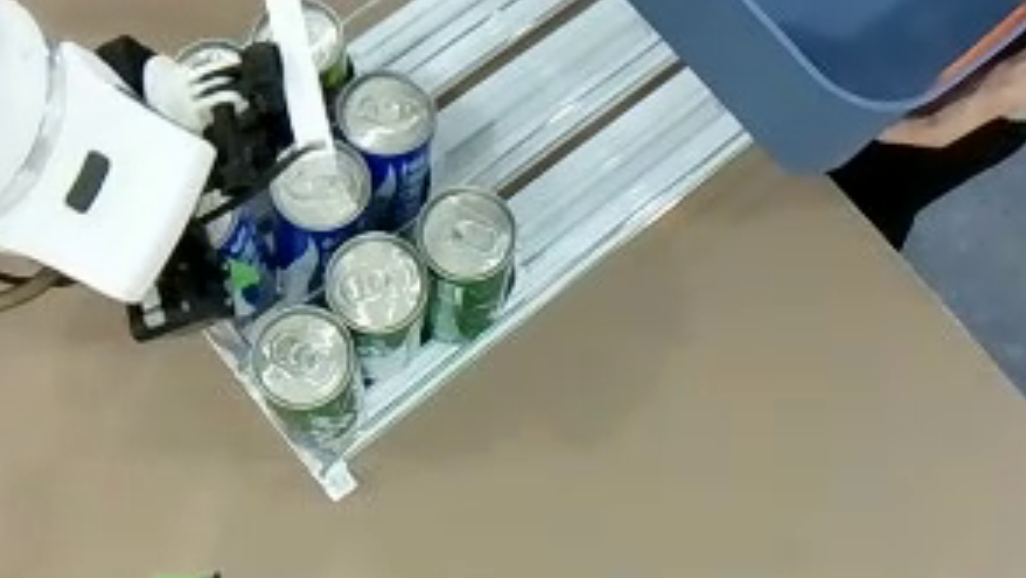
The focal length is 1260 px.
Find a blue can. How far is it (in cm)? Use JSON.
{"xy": [320, 197], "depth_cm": 63.2}
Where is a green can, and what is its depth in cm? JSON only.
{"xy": [306, 373], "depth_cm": 60.5}
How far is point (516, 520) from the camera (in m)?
0.731
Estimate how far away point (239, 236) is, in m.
0.632
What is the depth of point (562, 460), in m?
0.744
